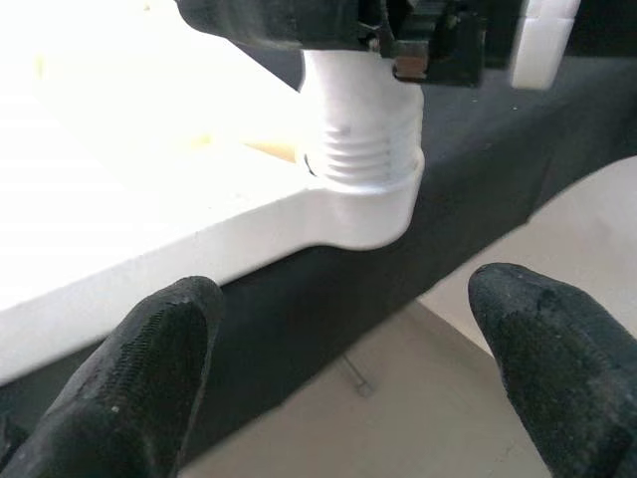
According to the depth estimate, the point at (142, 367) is 7 cm from the camera.
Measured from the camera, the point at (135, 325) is 7 cm away.
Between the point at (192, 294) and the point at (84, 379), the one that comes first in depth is the point at (84, 379).
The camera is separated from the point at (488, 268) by 10 cm.
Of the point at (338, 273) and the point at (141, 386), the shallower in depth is the point at (141, 386).
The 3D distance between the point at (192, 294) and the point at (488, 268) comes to 7 cm.
